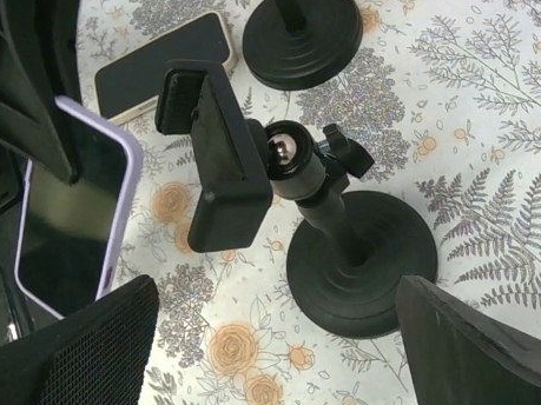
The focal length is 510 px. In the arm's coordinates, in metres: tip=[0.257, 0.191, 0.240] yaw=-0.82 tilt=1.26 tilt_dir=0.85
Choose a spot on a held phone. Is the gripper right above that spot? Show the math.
Held phone: pixel (71, 213)
Going straight down, the gripper lands at: (385, 367)
Error right in the picture ≈ -0.171 m
Error up in the picture ≈ 0.087 m
Picture right, in the arm's axes = (cos(yaw), sin(yaw)) = (cos(-0.82), sin(-0.82)) = (0.682, -0.731)
Picture up, in the arm's axes = (-sin(yaw), cos(yaw)) = (0.731, 0.682)
Move = error right * picture right + error up * picture up = -0.171 * (0.682, -0.731) + 0.087 * (0.731, 0.682) = (-0.053, 0.184) m
Target = tip + move = (0.257, 0.191) + (-0.053, 0.184) = (0.204, 0.375) m
Distance to move = sqrt((-0.053)^2 + 0.184^2) = 0.191 m
Lined up (within 0.02 m)? 0.191 >= 0.02, so no
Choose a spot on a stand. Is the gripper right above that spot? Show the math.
Stand: pixel (358, 270)
Going straight down, the gripper lands at: (385, 367)
Error right in the picture ≈ -0.011 m
Error up in the picture ≈ 0.066 m
Picture right, in the arm's axes = (cos(yaw), sin(yaw)) = (cos(-0.82), sin(-0.82)) = (0.682, -0.731)
Picture up, in the arm's axes = (-sin(yaw), cos(yaw)) = (0.731, 0.682)
Move = error right * picture right + error up * picture up = -0.011 * (0.682, -0.731) + 0.066 * (0.731, 0.682) = (0.041, 0.053) m
Target = tip + move = (0.257, 0.191) + (0.041, 0.053) = (0.298, 0.244) m
Distance to move = sqrt(0.041^2 + 0.053^2) = 0.067 m
Lined up (within 0.02 m)? 0.067 >= 0.02, so no
